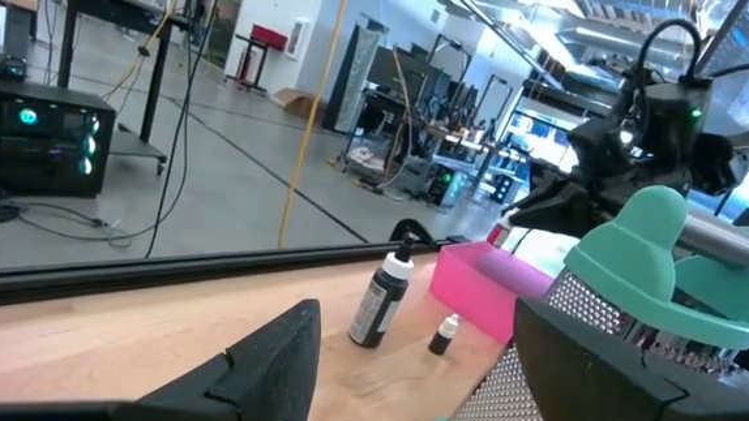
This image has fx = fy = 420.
In standard image pixel coordinates, would the check x(the small dark bottle near (390,279)) > x(the grater) pass?
no
Taking x to grow rightward, would the offset dx = x_centre - x_object for the grater be negative or positive?
negative
